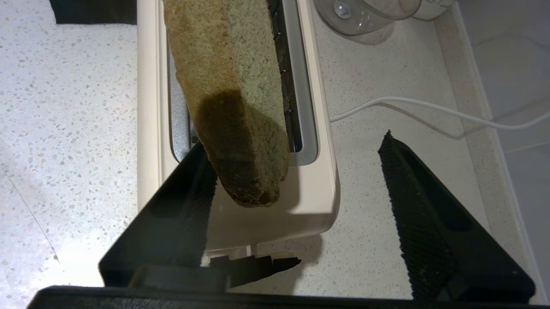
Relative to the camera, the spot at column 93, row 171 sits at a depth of 26.1 centimetres.
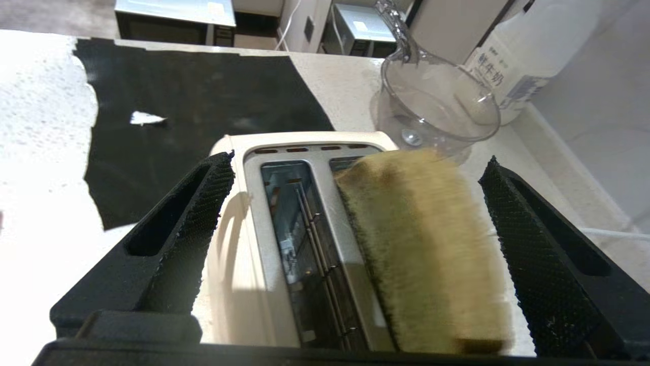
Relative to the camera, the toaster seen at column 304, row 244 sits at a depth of 20.4 centimetres.
